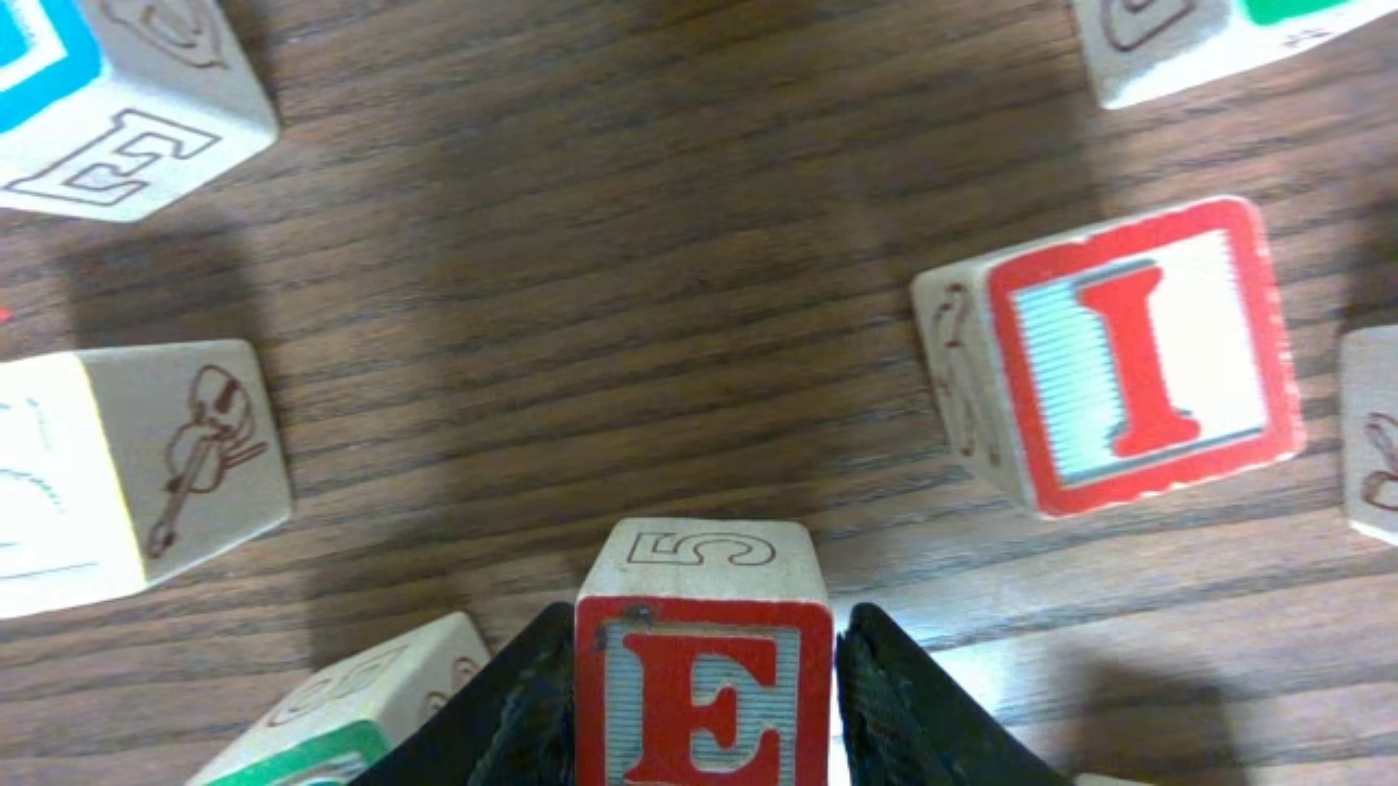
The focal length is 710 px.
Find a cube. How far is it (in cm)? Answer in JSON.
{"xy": [143, 468], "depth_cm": 8.6}
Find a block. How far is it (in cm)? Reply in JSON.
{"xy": [1104, 335], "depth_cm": 7.5}
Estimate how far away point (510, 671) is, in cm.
7.2
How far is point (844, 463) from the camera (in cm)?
10.9
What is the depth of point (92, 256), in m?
0.110
